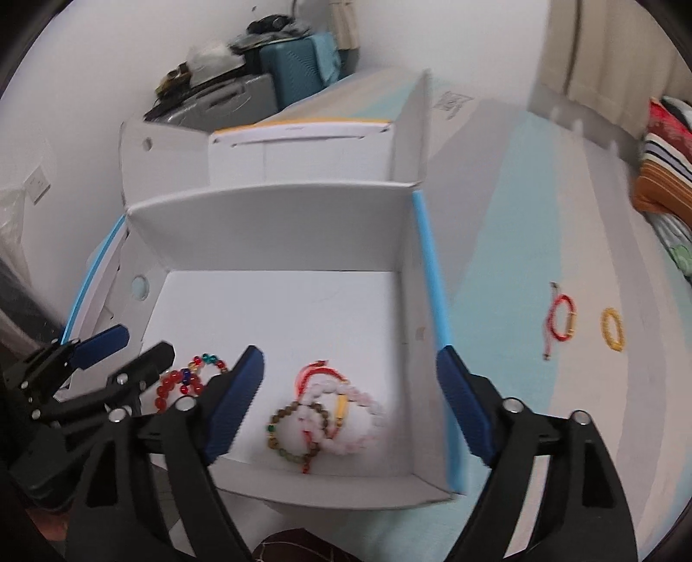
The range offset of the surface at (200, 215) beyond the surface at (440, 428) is 0.11 metres.
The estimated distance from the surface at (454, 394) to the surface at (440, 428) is 0.05 metres.
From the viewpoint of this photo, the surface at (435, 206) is 0.39 metres away.
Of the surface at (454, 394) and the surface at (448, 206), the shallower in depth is the surface at (454, 394).
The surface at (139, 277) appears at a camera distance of 0.25 metres.
